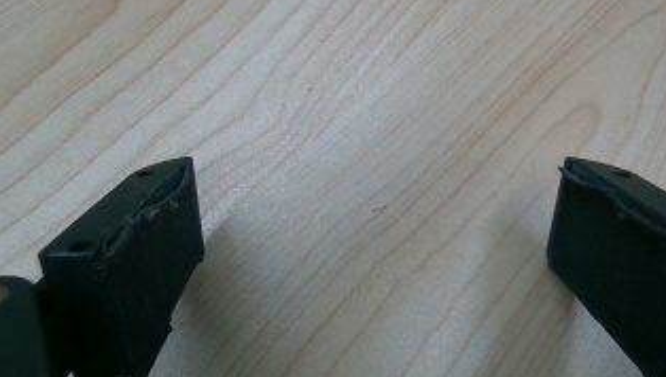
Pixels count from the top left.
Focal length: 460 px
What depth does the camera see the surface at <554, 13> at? Its depth is about 131 mm.
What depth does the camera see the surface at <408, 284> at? Its depth is about 99 mm.
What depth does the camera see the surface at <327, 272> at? Its depth is about 101 mm.
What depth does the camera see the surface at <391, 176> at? Its depth is about 110 mm.
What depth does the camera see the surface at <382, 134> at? Its depth is about 115 mm.
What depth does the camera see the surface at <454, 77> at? Its depth is about 122 mm.
